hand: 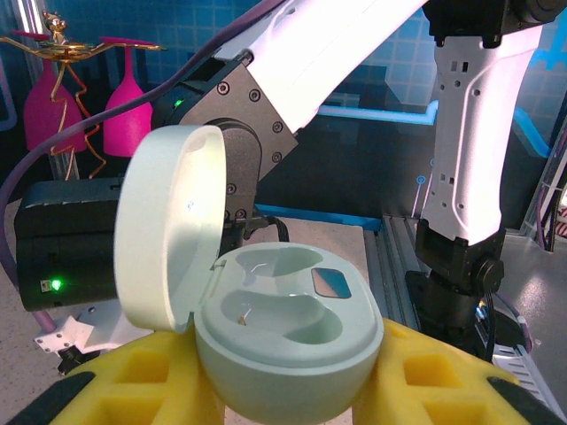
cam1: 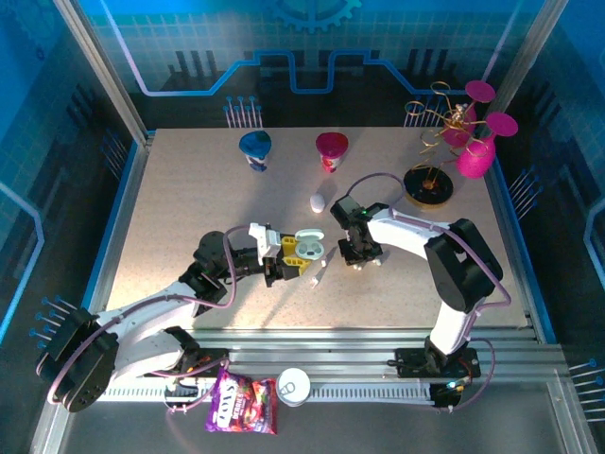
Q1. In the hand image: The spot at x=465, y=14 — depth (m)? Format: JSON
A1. {"estimate_m": 0.264}

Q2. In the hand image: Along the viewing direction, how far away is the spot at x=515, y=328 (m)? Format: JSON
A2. {"estimate_m": 0.440}

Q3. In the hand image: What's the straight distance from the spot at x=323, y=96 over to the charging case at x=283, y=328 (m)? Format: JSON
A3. {"estimate_m": 0.158}

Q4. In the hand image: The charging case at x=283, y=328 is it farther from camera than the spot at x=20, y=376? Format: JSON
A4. {"estimate": false}

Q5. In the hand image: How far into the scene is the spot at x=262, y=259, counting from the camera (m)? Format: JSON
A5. {"estimate_m": 0.100}

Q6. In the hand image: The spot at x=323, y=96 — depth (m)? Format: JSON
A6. {"estimate_m": 0.205}

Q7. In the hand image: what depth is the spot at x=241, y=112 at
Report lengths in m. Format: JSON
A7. {"estimate_m": 0.177}

